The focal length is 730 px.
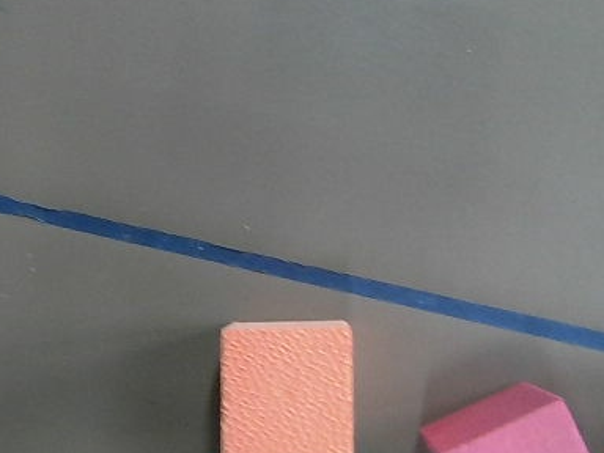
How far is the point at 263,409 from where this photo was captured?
1.097 ft

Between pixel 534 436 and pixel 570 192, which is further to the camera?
pixel 570 192

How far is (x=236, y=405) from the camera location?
1.098ft

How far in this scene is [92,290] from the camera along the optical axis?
0.396 metres

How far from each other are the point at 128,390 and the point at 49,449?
0.055 m

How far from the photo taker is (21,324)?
1.292ft

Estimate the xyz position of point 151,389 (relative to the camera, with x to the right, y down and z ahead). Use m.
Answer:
(-0.083, 0.090, 0.394)

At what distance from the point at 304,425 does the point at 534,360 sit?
140 millimetres

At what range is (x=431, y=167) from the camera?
40.3cm

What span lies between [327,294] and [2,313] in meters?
0.182

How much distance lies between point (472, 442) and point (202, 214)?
7.20 inches

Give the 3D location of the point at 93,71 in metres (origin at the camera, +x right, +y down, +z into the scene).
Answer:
(-0.116, -0.087, 0.403)

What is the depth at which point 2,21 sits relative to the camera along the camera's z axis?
15.91 inches

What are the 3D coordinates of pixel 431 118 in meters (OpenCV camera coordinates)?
(0.070, -0.058, 0.405)

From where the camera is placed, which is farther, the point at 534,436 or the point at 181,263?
the point at 181,263

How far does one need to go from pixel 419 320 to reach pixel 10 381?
229 millimetres

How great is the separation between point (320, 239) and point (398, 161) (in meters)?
0.061

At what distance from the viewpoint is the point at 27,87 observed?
402mm

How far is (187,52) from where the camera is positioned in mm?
406

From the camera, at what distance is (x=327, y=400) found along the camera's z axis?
1.098 feet

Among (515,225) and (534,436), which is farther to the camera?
(515,225)
